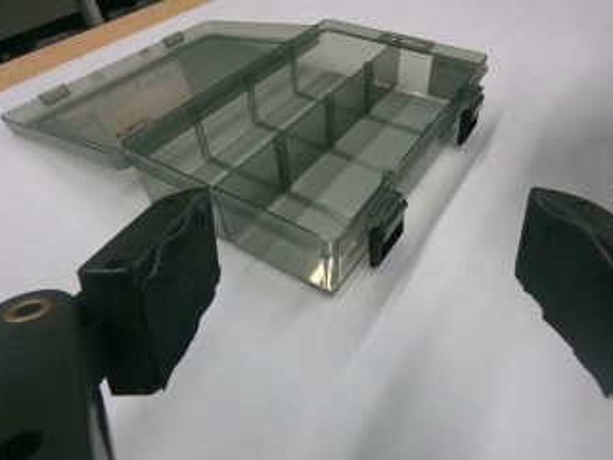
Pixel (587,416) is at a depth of 148 mm.
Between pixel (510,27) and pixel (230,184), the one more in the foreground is pixel (230,184).
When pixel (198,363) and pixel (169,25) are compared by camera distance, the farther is pixel (169,25).
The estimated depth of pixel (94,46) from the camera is 447 mm.
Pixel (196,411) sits 163 mm from the camera.
